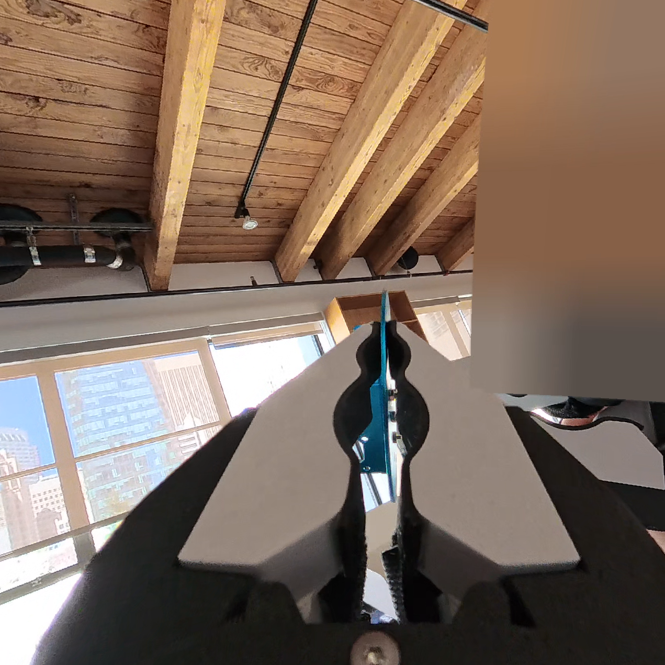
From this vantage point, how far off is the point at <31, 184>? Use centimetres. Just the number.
302.1
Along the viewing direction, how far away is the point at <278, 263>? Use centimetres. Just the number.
458.9
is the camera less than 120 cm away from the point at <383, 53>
nope
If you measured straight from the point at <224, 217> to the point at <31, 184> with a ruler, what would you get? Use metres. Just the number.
1.271
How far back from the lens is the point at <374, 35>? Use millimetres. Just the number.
2746
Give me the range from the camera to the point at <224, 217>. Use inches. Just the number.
151.2
